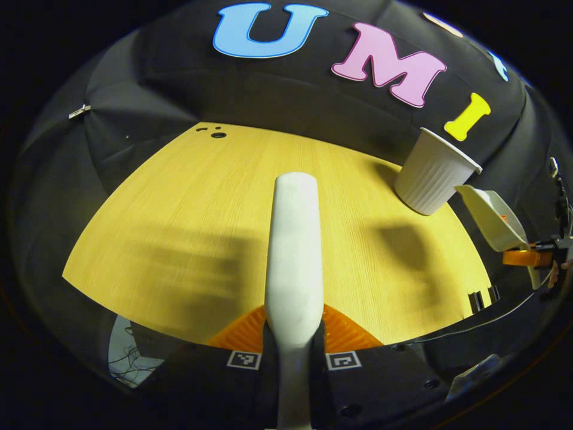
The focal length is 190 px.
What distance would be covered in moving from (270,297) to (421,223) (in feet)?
1.800

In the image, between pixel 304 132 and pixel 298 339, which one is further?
pixel 304 132

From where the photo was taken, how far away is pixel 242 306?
237 mm

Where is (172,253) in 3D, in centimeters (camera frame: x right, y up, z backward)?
(-18.9, -7.2, -27.1)

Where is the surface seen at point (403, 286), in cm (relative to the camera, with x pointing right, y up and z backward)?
(23.1, -16.0, -30.3)

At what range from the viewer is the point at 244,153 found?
0.539 m

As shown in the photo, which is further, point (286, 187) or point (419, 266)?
point (419, 266)

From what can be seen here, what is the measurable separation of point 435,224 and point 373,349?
0.608m

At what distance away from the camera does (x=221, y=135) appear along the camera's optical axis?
2.013ft

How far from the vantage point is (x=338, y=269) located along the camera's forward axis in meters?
0.316

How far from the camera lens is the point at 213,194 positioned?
1.272ft

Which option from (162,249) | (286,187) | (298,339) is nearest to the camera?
(298,339)

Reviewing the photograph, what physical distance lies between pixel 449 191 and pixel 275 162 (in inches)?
20.94

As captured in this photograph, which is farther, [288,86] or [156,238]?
[288,86]

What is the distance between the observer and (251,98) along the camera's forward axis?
57.0cm

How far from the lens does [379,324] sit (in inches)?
9.50

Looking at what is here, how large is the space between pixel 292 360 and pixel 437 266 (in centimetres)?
46.9

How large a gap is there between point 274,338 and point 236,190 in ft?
1.206

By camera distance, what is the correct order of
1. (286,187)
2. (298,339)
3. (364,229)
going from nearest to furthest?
(298,339), (286,187), (364,229)

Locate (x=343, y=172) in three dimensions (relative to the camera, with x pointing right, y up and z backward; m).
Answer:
(0.178, 0.150, -0.566)

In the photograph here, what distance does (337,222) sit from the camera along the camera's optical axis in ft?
1.315

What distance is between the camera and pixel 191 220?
0.329 metres

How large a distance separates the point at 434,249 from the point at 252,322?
1.688ft
